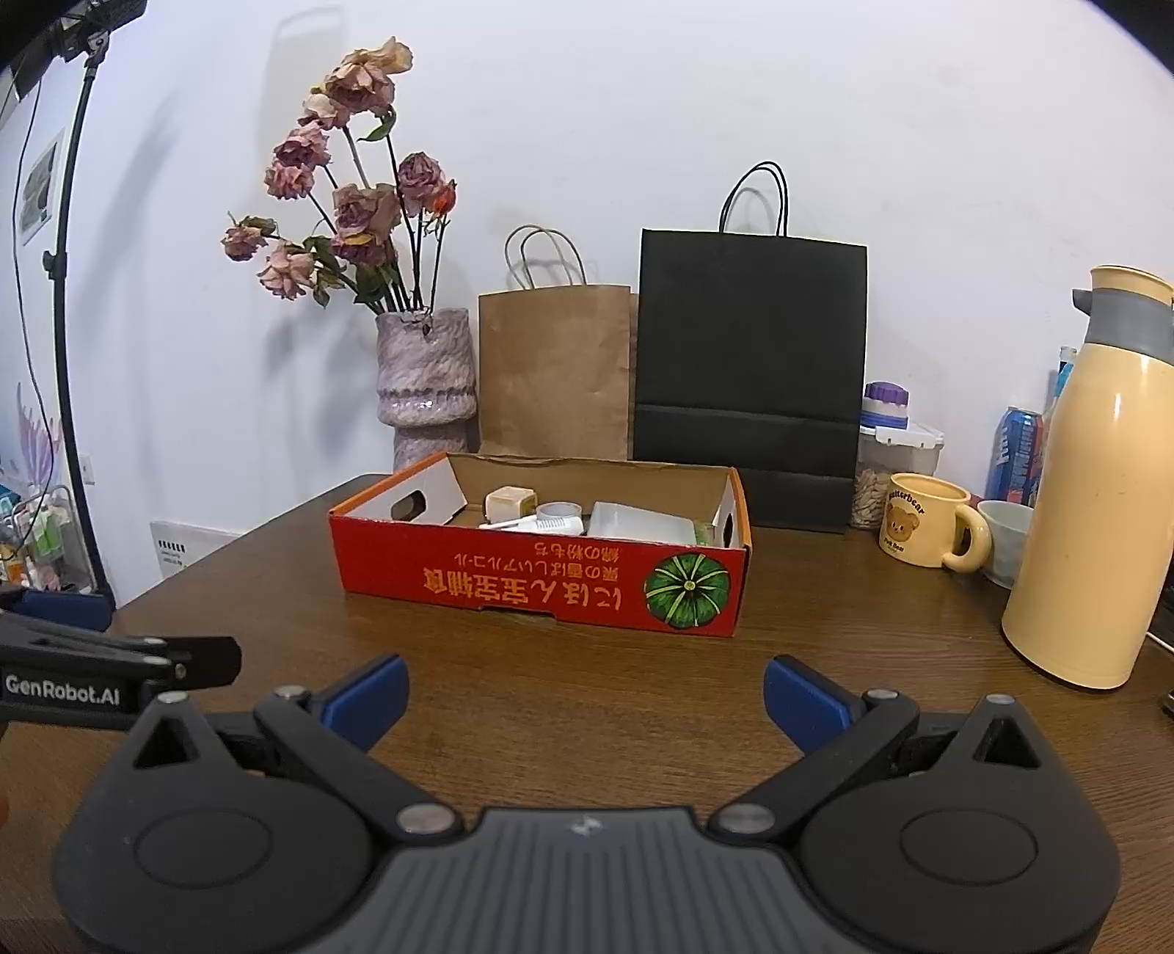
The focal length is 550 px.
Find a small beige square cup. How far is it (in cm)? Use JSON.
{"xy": [511, 503], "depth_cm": 56.8}
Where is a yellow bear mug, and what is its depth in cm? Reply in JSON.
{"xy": [929, 522], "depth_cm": 47.2}
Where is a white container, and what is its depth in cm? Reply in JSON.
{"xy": [639, 523], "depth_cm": 42.7}
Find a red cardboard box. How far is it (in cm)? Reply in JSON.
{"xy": [544, 580], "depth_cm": 38.7}
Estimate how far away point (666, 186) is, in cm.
59.1
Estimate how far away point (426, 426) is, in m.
0.659
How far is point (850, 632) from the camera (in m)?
0.381
